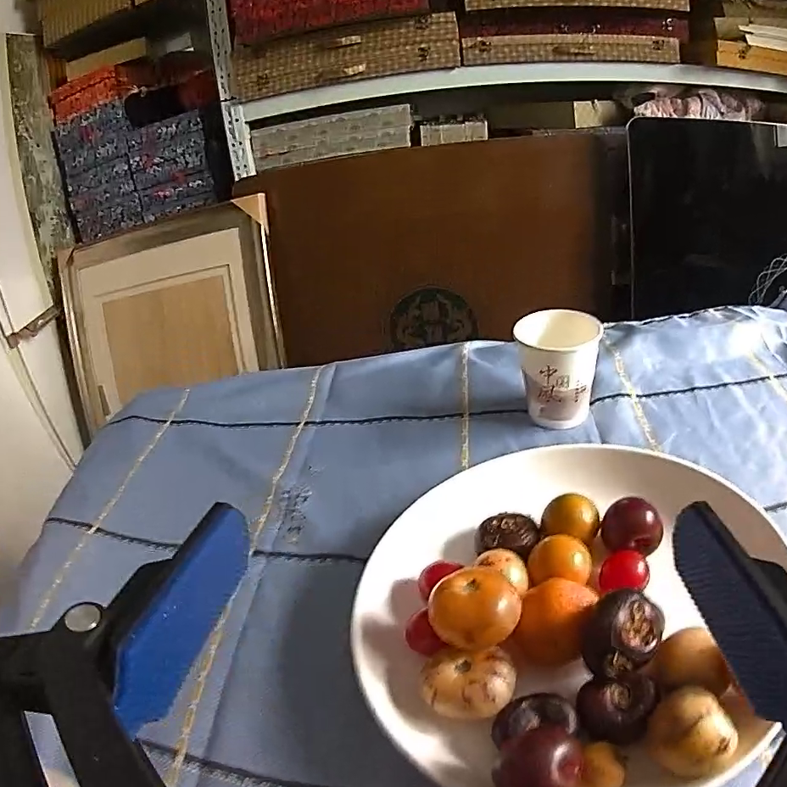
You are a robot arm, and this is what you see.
1. Would the fruits take up less room on the table than the paper cup?
[A] yes
[B] no
[A] yes
2. From which side should air be blown at the fruits to move it toward the photo's middle, left or right?
[A] right
[B] left
[A] right
3. Someone mistakenly called the smaller of these two the bigger one. Which did they call bigger, the fruits or the paper cup?
[A] the fruits
[B] the paper cup
[A] the fruits
4. Raising the minimum range of a depth filter until one of the paper cup or the fruits is dropped, which goes first?
[A] the fruits
[B] the paper cup
[A] the fruits
5. Suppose the image is mirrored so that its left and right trade places. Is the white plate at 646,474 then on the right or left side?
[A] left
[B] right
[A] left
6. To get the fruits more centred, should the arm rotate the camera a bit right?
[A] yes
[B] no
[A] yes
